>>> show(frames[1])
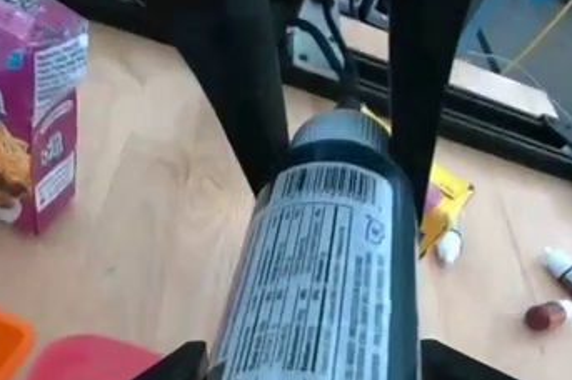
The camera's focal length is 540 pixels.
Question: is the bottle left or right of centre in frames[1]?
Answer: right

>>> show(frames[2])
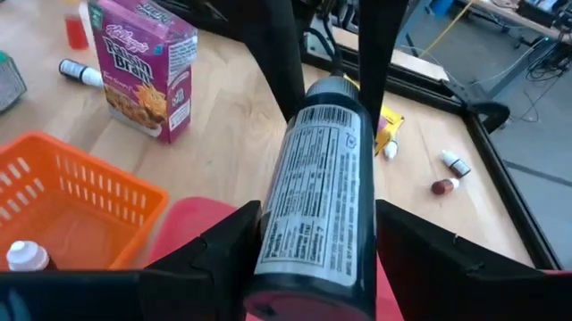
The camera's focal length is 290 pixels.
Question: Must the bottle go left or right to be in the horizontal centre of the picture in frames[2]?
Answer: left

